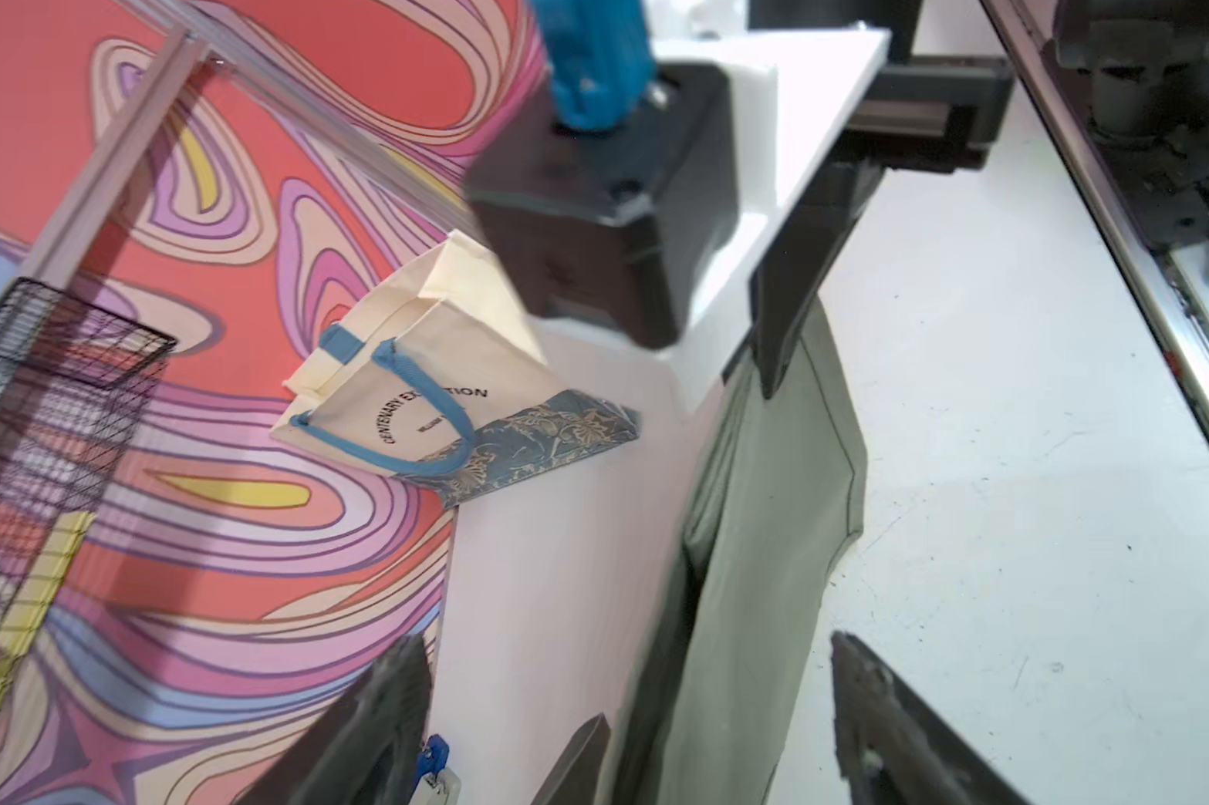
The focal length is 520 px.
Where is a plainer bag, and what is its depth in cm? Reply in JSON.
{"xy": [431, 398], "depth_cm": 48.9}
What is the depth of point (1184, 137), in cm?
33.5
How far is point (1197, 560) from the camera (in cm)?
28.0
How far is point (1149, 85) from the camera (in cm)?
31.4
